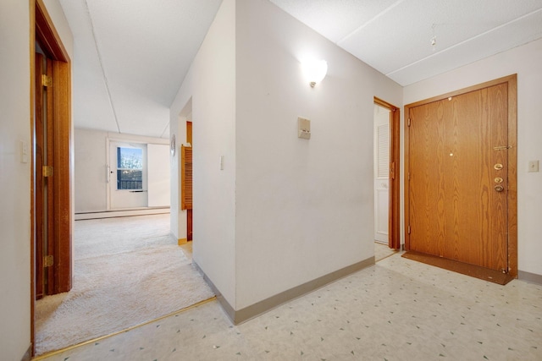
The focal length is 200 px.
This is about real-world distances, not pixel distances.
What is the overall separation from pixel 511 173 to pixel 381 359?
2462mm

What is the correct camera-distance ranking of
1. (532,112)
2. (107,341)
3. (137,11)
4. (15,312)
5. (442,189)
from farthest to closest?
(442,189), (532,112), (137,11), (107,341), (15,312)

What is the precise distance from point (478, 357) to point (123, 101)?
535 centimetres

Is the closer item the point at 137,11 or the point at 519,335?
the point at 519,335

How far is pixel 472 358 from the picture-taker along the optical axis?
3.86 feet

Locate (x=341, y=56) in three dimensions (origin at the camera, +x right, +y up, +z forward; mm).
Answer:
(775, 1364, 2225)

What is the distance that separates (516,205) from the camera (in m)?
2.16

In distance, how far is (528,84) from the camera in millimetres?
2105

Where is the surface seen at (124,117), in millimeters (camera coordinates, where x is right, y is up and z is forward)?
(-3346, 1455, 4648)

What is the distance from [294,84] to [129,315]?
230 cm

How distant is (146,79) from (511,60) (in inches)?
176

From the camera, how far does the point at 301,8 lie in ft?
5.59

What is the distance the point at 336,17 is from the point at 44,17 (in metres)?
2.21

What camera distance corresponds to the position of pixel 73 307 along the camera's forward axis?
166 centimetres

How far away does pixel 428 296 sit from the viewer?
183 centimetres

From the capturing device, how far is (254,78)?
154 centimetres

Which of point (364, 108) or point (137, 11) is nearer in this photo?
point (137, 11)

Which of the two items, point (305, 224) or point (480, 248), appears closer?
point (305, 224)

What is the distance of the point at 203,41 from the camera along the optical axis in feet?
6.97

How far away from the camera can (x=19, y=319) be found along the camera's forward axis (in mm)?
1075

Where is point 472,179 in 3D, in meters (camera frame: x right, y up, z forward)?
(2.43, 0.01, 2.45)

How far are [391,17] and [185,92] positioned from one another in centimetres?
249

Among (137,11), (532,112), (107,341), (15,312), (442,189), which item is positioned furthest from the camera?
(442,189)
